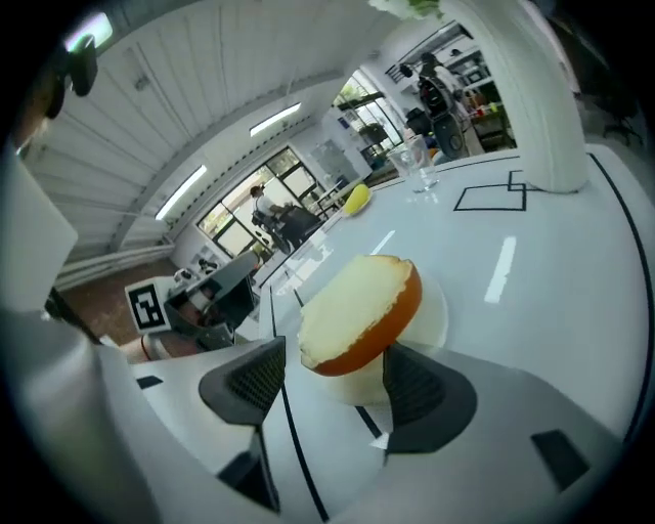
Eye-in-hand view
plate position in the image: (435, 312)
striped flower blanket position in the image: not in this picture
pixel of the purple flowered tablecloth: no purple flowered tablecloth in this image
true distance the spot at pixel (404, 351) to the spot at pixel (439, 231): 172 millimetres
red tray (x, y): red tray not found
